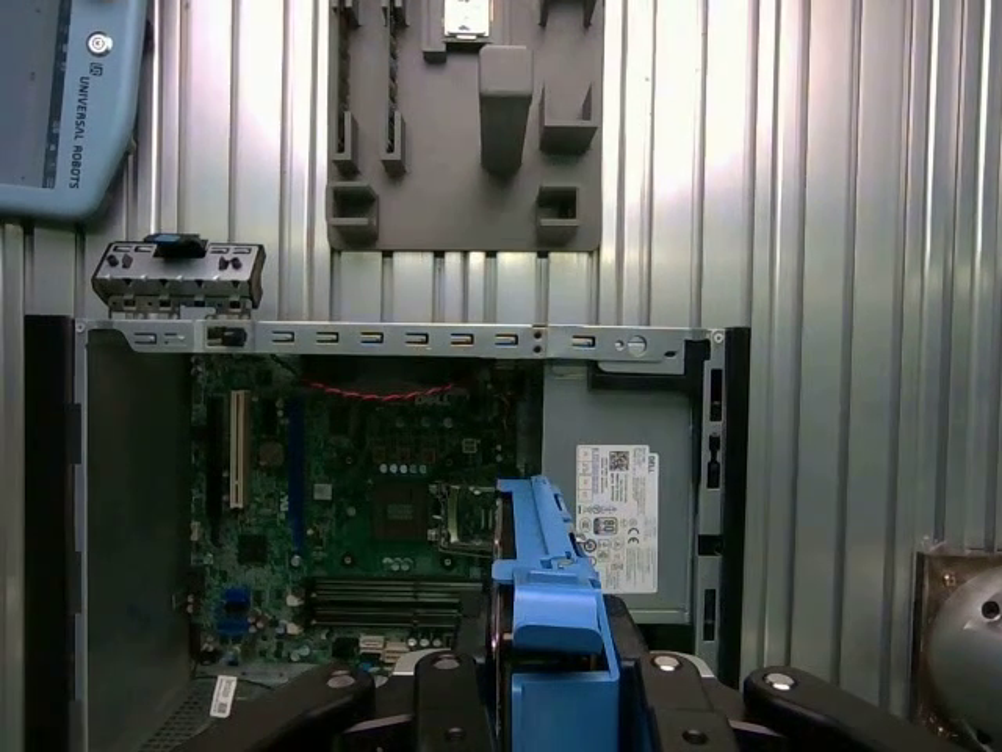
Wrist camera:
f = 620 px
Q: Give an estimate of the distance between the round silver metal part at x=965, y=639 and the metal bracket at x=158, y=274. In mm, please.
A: 594
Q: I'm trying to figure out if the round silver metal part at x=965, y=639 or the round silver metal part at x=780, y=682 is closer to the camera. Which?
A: round silver metal part at x=780, y=682
